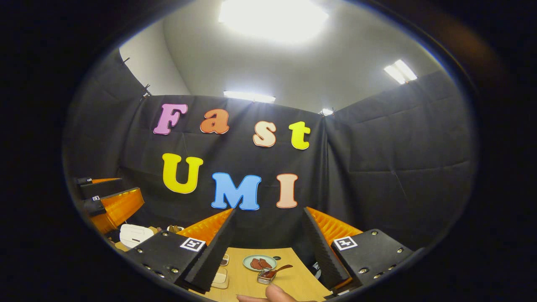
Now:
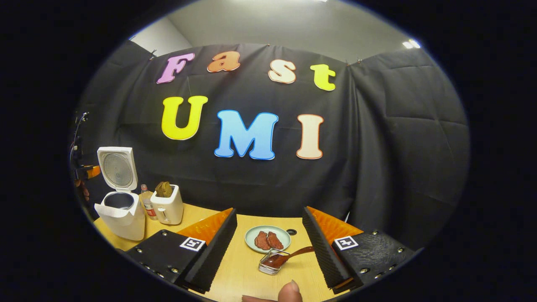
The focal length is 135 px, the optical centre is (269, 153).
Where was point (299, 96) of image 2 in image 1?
[278, 157]
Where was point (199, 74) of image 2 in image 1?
[193, 133]
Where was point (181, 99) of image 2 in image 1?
[179, 157]
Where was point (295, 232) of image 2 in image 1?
[279, 258]
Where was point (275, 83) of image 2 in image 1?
[258, 147]
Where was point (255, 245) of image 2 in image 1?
[251, 267]
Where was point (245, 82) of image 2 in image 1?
[234, 146]
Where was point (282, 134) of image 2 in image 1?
[264, 191]
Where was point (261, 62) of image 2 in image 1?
[247, 123]
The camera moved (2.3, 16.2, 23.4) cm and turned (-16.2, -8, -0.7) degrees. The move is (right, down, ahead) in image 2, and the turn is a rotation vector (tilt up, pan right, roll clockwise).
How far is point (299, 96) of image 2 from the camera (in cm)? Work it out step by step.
Same point in image 1: (278, 157)
Lens distortion: too large to triangulate
Depth ≈ 78.6 cm
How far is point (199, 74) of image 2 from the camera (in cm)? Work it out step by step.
Same point in image 1: (193, 133)
Lens distortion: too large to triangulate
Depth ≈ 63.2 cm
